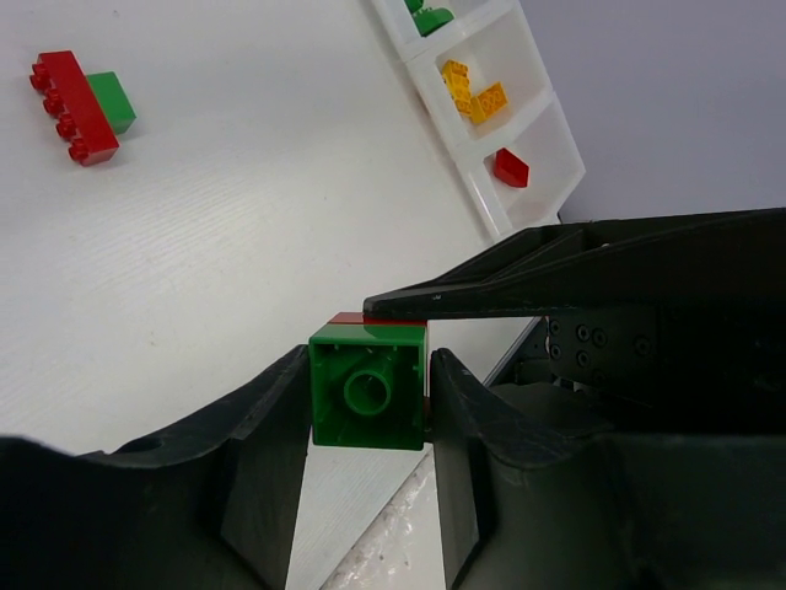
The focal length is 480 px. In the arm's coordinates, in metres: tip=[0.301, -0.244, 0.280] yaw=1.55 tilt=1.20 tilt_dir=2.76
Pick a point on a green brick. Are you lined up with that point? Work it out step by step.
Green brick: at (366, 368)
Going straight down, the gripper lands at: (370, 357)
Offset right in the image ≈ -0.013 m
Offset up in the image ≈ -0.004 m
Image right, in the arm's axes = (cos(yaw), sin(yaw)) = (cos(1.55), sin(1.55)) = (0.021, 1.000)
Image up, in the arm's axes = (-sin(yaw), cos(yaw)) = (-1.000, 0.021)
Move = offset right * image right + offset up * image up = -0.013 * (0.021, 1.000) + (-0.004) * (-1.000, 0.021) = (0.004, -0.013) m
Target = tip + move = (0.301, -0.244) + (0.004, -0.013) = (0.305, -0.257) m
Length of the move = sqrt(0.004^2 + (-0.013)^2) = 0.014 m
Lined up (within 0.02 m)? 0.014 < 0.02, so yes
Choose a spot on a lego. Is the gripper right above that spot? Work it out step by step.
Lego: at (58, 79)
Going straight down, the gripper lands at: (370, 357)
Offset right in the image ≈ -0.071 m
Offset up in the image ≈ 0.177 m
Image right, in the arm's axes = (cos(yaw), sin(yaw)) = (cos(1.55), sin(1.55)) = (0.021, 1.000)
Image up, in the arm's axes = (-sin(yaw), cos(yaw)) = (-1.000, 0.021)
Move = offset right * image right + offset up * image up = -0.071 * (0.021, 1.000) + 0.177 * (-1.000, 0.021) = (-0.178, -0.067) m
Target = tip + move = (0.301, -0.244) + (-0.178, -0.067) = (0.123, -0.311) m
Length of the move = sqrt((-0.178)^2 + (-0.067)^2) = 0.190 m
Lined up (within 0.02 m)? 0.190 >= 0.02, so no
